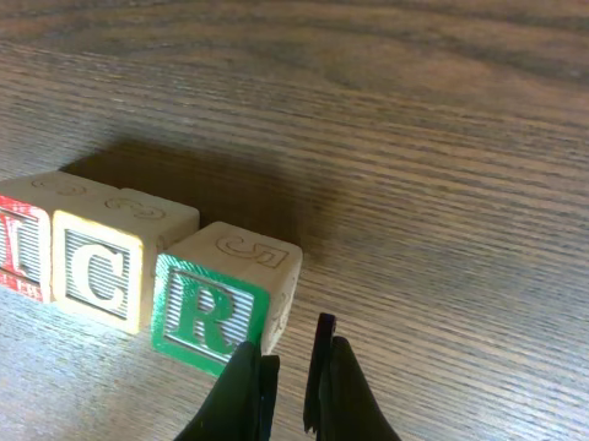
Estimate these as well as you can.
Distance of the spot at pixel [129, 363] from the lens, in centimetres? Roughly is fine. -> 15
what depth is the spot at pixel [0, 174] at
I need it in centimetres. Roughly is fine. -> 14
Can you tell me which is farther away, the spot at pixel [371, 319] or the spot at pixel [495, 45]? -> spot at pixel [371, 319]
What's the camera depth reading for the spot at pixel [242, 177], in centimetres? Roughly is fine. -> 12
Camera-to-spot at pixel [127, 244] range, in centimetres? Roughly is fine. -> 10
